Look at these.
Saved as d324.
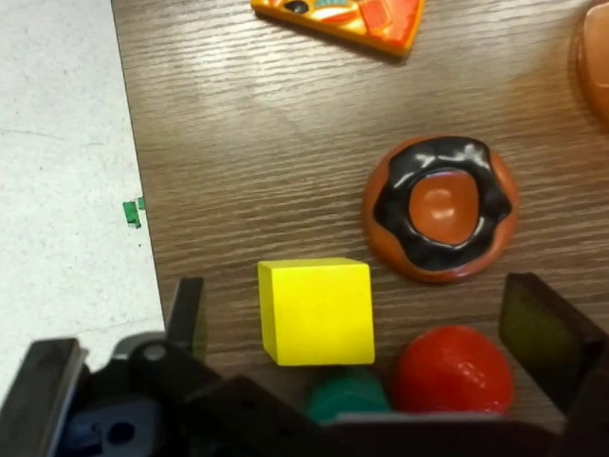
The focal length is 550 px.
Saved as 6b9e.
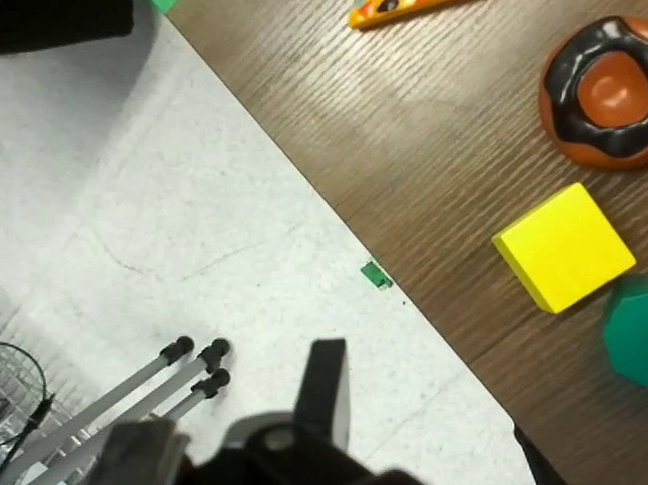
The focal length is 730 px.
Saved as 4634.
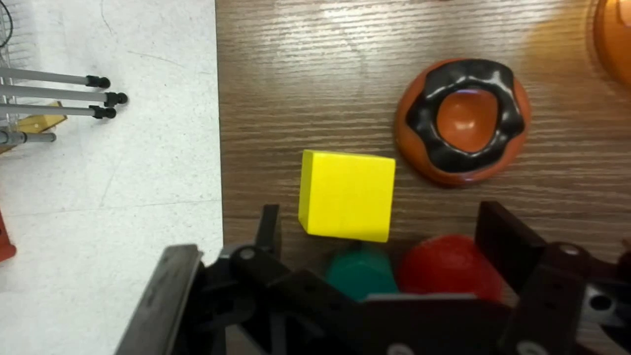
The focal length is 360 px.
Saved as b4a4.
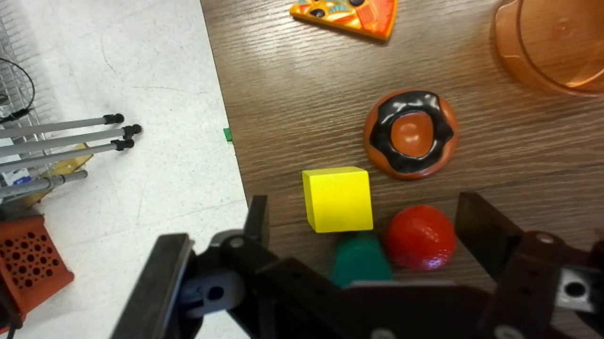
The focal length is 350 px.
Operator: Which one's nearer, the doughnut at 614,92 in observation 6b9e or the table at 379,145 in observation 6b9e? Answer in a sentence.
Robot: Of the doughnut at 614,92 in observation 6b9e and the table at 379,145 in observation 6b9e, the shallower in depth is the doughnut.
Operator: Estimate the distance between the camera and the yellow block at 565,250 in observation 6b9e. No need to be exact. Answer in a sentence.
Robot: The distance from the camera to the yellow block at 565,250 in observation 6b9e is 29 cm.
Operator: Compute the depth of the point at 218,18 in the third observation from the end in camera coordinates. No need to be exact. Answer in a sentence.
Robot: Along the camera's viewing axis, the point at 218,18 in the third observation from the end is 36 cm out.
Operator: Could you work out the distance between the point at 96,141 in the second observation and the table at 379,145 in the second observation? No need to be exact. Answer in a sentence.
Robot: The distance separating the point at 96,141 in the second observation and the table at 379,145 in the second observation is roughly 98 cm.
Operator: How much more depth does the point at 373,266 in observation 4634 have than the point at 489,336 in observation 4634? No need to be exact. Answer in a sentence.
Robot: How much farther the point at 373,266 in observation 4634 is than the point at 489,336 in observation 4634 from the camera: 8 cm.
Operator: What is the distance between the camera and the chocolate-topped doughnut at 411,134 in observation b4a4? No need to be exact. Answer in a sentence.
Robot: The depth at the chocolate-topped doughnut at 411,134 in observation b4a4 is 22 cm.
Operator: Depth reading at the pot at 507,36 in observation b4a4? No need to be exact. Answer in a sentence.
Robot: From the lens, the pot at 507,36 in observation b4a4 is about 19 cm away.
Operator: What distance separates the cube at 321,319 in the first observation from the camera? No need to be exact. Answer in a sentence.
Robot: The camera is separated from the cube at 321,319 in the first observation by 22 cm.
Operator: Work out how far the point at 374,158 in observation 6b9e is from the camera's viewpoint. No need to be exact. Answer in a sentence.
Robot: The point at 374,158 in observation 6b9e has a depth from the camera of 34 cm.
